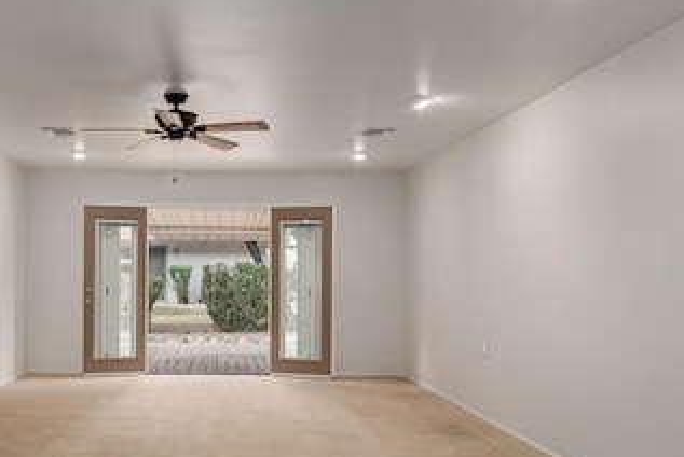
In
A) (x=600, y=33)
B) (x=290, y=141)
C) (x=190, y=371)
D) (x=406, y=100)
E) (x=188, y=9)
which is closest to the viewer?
(x=188, y=9)

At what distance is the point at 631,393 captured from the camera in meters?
3.94

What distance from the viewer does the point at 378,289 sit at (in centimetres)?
824

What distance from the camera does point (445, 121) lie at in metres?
5.80

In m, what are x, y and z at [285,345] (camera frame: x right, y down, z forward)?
(-0.73, 1.48, 8.13)

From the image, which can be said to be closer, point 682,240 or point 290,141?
point 682,240

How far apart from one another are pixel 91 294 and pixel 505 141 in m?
4.93

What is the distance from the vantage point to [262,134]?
5.91 m

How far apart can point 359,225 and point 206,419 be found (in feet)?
11.8

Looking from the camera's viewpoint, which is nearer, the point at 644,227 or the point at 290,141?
the point at 644,227

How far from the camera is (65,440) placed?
4433mm

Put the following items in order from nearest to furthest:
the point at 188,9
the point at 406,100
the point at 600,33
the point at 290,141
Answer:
the point at 188,9 → the point at 600,33 → the point at 406,100 → the point at 290,141

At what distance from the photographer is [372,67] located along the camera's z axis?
4261 mm

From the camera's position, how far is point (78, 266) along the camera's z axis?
7.52 meters

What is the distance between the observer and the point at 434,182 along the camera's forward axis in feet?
24.2

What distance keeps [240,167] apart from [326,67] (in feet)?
11.9

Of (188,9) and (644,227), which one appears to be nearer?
(188,9)

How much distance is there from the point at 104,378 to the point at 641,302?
569 cm

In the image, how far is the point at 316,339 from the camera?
8.16 meters

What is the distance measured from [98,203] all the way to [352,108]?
3.95 m

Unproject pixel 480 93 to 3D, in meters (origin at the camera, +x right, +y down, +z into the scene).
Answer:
(0.92, -0.93, 4.98)

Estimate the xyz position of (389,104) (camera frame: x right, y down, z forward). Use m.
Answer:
(0.31, -0.92, 5.16)

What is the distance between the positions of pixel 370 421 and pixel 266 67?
3.10 meters
